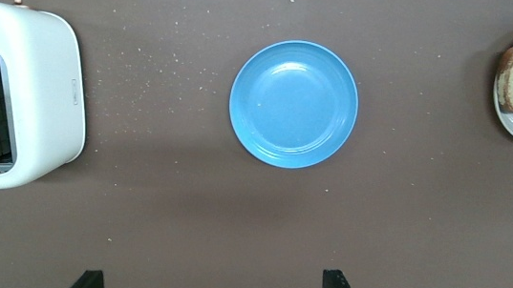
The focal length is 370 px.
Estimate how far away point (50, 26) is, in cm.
48.9
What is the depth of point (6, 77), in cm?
41.9
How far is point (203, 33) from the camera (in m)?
0.569
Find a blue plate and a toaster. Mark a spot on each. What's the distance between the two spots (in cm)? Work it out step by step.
Blue plate: at (293, 105), depth ≈ 58.7 cm
Toaster: at (17, 53), depth ≈ 41.4 cm
Offset across the image ≈ 33.9 cm
Depth offset = 58.7 − 41.4 = 17.3 cm
Distance = √(offset across the image² + depth offset²) = √(33.9² + 17.3²) = 38.1 cm
